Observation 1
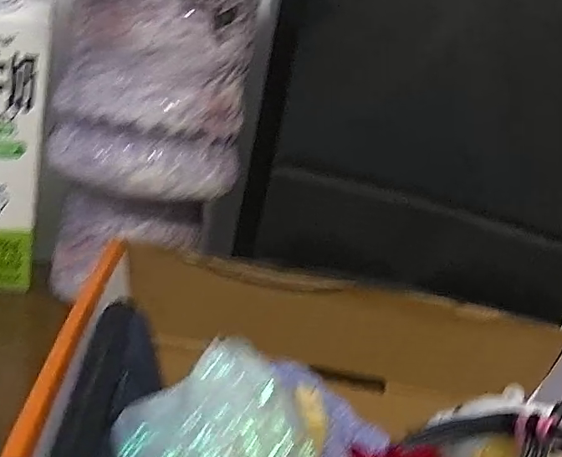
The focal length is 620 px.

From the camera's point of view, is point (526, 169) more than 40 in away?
nope

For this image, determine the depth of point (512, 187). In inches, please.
16.9

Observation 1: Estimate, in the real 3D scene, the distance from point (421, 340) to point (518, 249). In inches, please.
4.1

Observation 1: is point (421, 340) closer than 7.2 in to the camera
nope

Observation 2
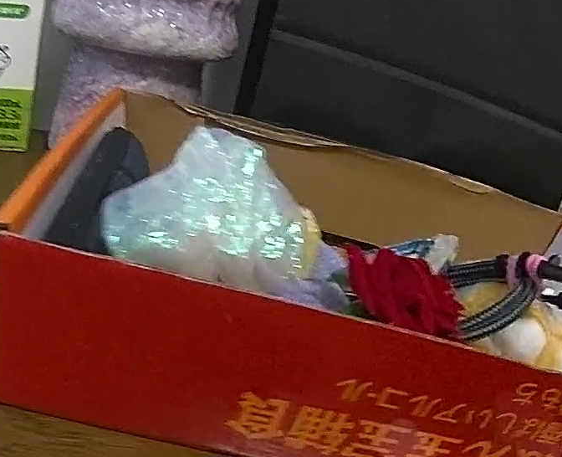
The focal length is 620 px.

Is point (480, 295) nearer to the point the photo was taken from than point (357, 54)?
yep

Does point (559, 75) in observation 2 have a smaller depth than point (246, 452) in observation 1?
nope

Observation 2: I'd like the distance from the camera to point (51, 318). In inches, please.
7.3

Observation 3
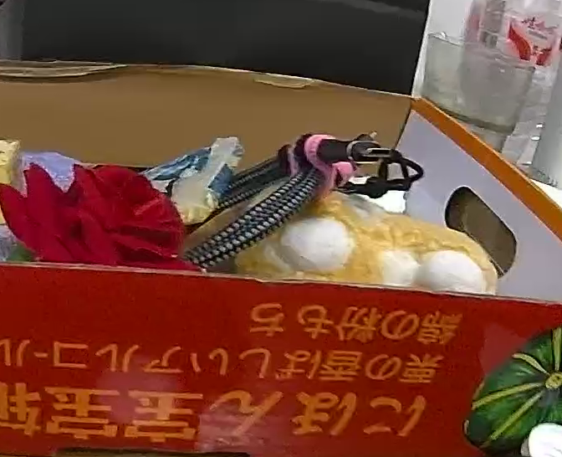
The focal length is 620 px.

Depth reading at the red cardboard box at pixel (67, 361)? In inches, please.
5.8

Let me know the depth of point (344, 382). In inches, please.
6.6

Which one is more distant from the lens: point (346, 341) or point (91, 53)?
point (91, 53)

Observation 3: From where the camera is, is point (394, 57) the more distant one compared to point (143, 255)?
yep

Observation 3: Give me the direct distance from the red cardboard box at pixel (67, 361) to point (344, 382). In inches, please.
3.0

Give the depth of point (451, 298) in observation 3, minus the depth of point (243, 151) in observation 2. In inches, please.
-1.6

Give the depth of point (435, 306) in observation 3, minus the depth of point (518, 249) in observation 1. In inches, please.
-11.0

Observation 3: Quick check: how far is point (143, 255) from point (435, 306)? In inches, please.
3.0

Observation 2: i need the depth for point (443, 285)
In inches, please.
9.0

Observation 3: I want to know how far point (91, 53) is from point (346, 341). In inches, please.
10.9

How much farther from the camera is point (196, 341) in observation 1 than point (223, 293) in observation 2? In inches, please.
8.6

